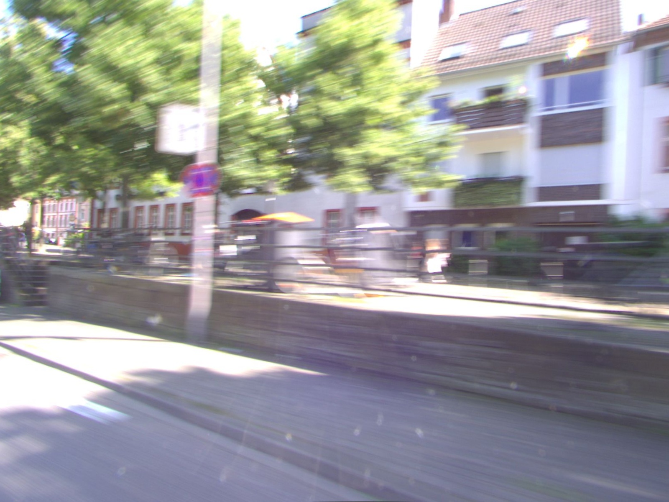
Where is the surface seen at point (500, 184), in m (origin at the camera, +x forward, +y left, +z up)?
(16.77, -6.92, 2.68)

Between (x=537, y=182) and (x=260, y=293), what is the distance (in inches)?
570

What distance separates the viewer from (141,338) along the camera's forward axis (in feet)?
23.9

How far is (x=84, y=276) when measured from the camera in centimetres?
1043

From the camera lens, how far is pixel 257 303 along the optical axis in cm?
645

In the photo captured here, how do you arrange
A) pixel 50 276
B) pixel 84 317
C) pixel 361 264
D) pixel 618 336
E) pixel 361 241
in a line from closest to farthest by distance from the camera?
pixel 618 336 < pixel 361 264 < pixel 361 241 < pixel 84 317 < pixel 50 276

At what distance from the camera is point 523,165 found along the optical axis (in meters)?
17.3

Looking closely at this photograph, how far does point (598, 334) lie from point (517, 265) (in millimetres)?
13229

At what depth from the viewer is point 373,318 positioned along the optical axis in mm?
5076

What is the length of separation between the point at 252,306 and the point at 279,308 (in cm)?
60

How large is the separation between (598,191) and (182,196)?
87.6ft

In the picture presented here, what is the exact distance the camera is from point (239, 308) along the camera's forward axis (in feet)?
22.1

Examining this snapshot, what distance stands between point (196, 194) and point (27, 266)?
32.5 ft

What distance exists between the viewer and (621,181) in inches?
593

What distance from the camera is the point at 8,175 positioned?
17.3 meters

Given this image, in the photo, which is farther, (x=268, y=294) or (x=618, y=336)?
(x=268, y=294)

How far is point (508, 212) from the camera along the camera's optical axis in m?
17.5

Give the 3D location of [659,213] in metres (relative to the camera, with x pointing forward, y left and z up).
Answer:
(14.30, -11.86, 1.34)

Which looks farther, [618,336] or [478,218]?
[478,218]

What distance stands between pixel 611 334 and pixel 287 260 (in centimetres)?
460

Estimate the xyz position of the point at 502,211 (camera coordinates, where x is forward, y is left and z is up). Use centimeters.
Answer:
(1762, -740, 169)

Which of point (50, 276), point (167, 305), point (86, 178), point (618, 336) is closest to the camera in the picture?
point (618, 336)

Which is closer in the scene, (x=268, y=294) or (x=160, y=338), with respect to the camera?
(x=268, y=294)
